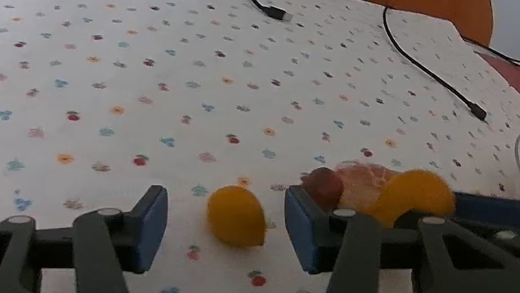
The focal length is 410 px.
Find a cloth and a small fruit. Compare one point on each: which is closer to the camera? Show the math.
Cloth: at (45, 84), depth ≈ 22.7 cm
Small fruit: at (237, 220), depth ≈ 16.8 cm
Depths: 16.8 < 22.7
Closer to the camera: small fruit
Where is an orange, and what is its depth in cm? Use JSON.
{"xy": [423, 191], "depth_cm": 16.1}
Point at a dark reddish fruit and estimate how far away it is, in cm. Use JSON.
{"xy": [322, 183], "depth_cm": 19.1}
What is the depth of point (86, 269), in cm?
7.3
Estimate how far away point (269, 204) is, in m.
0.201
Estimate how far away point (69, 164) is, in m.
0.186
